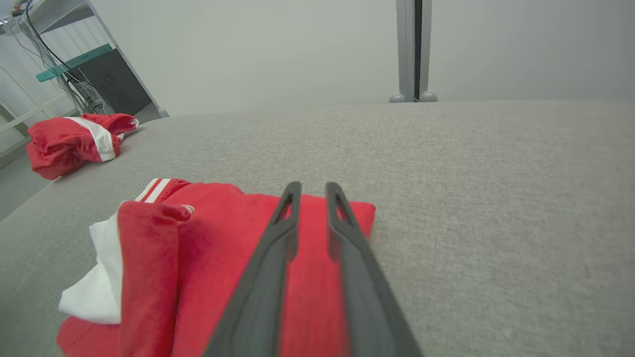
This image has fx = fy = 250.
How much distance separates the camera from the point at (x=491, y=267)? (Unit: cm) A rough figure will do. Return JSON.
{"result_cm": 14}
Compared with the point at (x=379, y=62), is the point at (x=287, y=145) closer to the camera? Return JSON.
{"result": true}
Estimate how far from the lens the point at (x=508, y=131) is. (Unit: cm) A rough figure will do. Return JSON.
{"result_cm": 23}
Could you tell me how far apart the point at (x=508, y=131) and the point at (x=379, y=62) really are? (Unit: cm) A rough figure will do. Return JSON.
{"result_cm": 40}
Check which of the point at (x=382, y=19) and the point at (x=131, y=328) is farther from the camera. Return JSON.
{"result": "point at (x=382, y=19)"}
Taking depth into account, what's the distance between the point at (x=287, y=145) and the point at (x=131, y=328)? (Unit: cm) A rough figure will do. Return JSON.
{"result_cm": 22}
